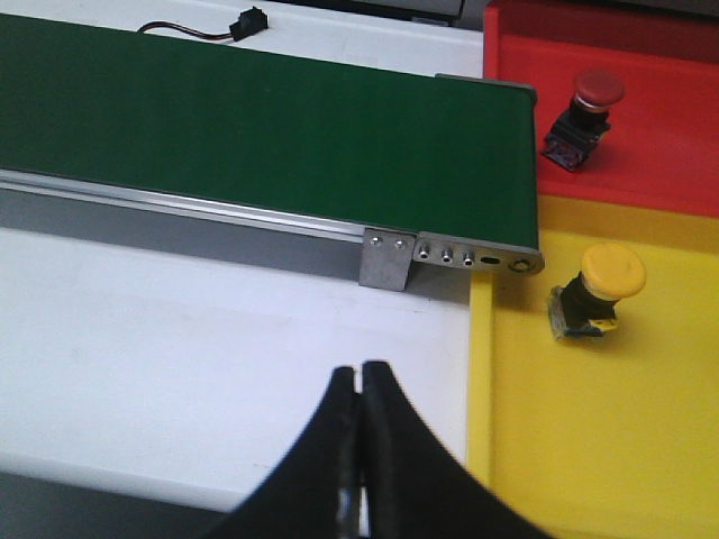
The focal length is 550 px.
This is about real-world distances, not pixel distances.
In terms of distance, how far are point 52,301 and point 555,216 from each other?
37.2cm

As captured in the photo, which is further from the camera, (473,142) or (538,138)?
(538,138)

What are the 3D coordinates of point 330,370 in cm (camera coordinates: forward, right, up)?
(36.7, -1.7, -7.5)

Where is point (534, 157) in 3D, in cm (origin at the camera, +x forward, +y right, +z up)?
(38.8, 12.4, 6.9)

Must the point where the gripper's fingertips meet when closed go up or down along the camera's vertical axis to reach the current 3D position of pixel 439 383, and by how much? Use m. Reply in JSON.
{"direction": "down", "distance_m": 0.052}

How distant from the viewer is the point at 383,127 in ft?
1.292

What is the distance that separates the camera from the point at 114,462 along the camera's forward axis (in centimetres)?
32.8

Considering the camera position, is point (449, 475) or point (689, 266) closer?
point (449, 475)

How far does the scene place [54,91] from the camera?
15.51 inches

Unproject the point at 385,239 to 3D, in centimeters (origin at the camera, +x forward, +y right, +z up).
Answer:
(35.1, 1.9, 1.1)

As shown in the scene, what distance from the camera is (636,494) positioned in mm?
330

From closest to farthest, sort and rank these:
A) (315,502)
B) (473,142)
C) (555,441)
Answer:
(315,502) → (555,441) → (473,142)

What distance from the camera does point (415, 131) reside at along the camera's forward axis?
15.46 inches

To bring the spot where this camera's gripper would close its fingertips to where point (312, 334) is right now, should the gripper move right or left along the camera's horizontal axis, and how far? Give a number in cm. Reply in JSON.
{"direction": "left", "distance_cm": 3.3}

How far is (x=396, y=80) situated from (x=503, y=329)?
201 mm

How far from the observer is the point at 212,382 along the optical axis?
14.09 inches

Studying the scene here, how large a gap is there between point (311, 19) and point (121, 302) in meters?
0.353

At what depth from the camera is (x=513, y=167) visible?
1.243ft

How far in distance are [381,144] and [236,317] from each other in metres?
0.157

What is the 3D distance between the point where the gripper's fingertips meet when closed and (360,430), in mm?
30

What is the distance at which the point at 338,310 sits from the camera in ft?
1.284

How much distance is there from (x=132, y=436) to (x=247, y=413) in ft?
0.227

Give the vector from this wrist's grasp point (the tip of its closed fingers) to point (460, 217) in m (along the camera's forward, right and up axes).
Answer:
(0.238, 0.064, 0.057)

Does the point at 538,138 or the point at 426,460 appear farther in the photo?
the point at 538,138

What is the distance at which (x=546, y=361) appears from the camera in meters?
0.376

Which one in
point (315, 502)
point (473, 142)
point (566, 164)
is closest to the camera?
point (315, 502)

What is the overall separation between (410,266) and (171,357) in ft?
0.557
